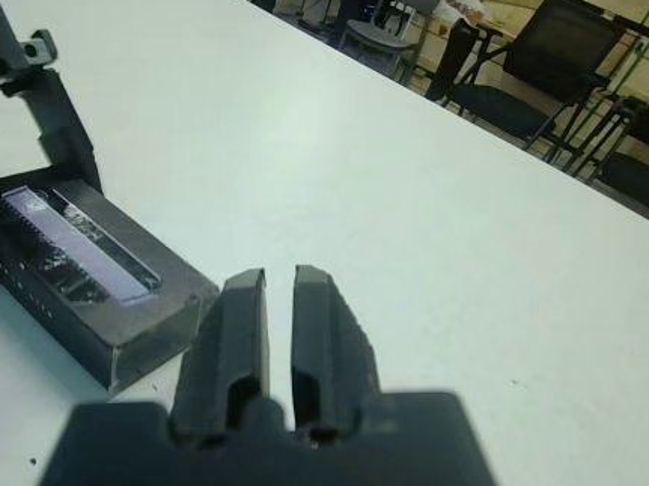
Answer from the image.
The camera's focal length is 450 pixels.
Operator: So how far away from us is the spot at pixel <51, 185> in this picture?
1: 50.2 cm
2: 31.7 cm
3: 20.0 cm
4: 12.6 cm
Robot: 3
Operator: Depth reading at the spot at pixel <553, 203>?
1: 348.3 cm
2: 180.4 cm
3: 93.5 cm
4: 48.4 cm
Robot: 4
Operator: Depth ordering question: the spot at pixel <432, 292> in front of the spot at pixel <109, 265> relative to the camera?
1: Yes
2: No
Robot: 2
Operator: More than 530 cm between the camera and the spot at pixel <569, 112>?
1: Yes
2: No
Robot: 2
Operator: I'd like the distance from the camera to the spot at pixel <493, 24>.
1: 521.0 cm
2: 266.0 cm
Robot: 2
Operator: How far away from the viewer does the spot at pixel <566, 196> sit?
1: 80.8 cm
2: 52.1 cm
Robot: 2
